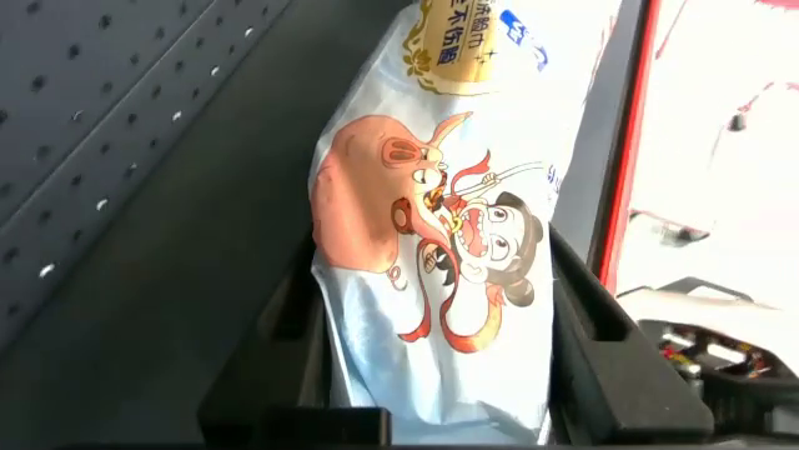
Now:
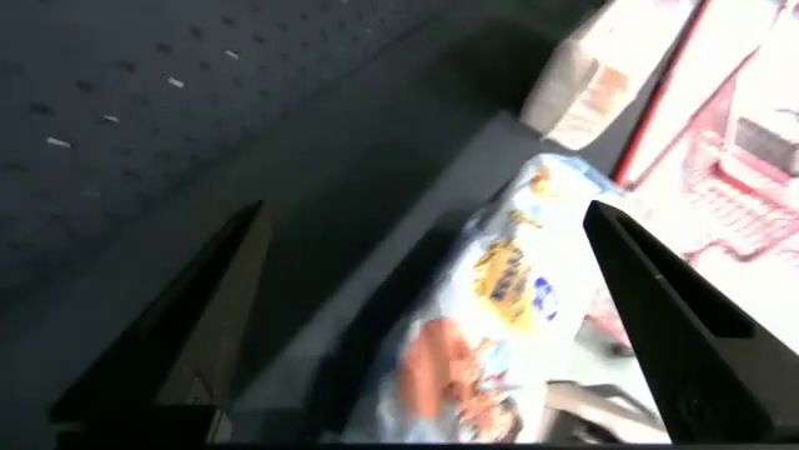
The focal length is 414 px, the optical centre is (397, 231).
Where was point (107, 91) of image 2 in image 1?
out of view
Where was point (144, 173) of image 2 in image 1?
[40, 247]
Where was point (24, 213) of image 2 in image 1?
out of view
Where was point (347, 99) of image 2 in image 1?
[276, 66]
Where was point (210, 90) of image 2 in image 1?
[76, 117]
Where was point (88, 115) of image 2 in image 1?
out of view
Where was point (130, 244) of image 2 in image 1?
[65, 333]
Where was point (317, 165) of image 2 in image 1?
[260, 159]
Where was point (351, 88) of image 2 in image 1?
[278, 50]
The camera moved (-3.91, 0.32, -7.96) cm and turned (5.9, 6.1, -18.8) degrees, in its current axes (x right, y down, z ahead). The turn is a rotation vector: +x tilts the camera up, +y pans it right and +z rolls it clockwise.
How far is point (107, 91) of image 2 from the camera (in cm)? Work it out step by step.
In image 1: out of view, so can't triangulate
Depth ≈ 23.7 cm
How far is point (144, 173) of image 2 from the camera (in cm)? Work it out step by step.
In image 1: (40, 247)
Lens distortion: small
Without the rotation = (40, 247) rotated by (-5.9, -6.1, 18.8) degrees = (-33, 157)
Shift in x = -33 − 144 = -177 px
Pixels from centre = -33 − 397 = -430 px
Depth = (focal length × move right − pixels from centre × move ahead) ÷ shift = (414 × (-3.91) − (-430) × (-7.96)) ÷ (-177) = (-1618.74 − 3422.8) ÷ (-177) = -5041.54 ÷ (-177) = 28.5 cm
